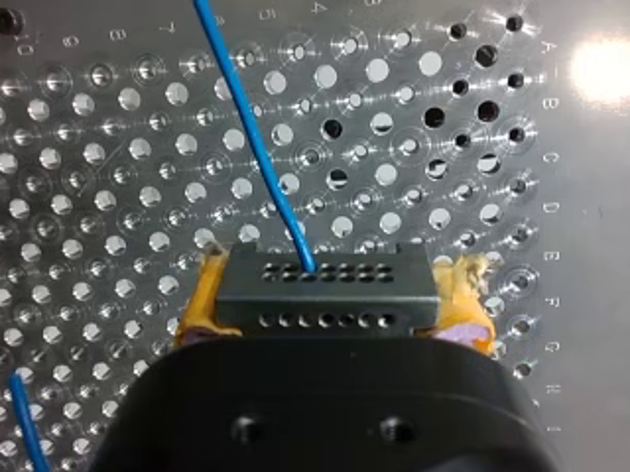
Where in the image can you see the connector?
[323,286]

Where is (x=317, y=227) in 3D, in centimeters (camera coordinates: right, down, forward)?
(0.1, -0.4, 26.3)

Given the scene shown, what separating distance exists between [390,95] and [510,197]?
68 millimetres

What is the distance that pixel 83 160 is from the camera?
0.837 feet

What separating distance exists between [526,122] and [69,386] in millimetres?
238

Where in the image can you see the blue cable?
(254, 138)

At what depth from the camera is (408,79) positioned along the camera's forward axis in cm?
24.7

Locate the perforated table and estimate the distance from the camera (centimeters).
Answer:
(30,197), 26.3 centimeters

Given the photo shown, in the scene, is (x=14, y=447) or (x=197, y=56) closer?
(x=197, y=56)

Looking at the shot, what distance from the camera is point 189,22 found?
0.780 ft

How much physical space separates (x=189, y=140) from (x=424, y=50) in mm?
104

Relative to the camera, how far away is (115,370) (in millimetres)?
278

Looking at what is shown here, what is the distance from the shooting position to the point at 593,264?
258 millimetres

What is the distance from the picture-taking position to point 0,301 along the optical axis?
10.95 inches

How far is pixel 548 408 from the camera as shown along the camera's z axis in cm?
27.8

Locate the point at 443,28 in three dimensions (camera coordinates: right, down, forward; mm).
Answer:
(52, -84, 242)

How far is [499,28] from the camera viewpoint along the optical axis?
0.240 m

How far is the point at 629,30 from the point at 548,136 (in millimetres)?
49
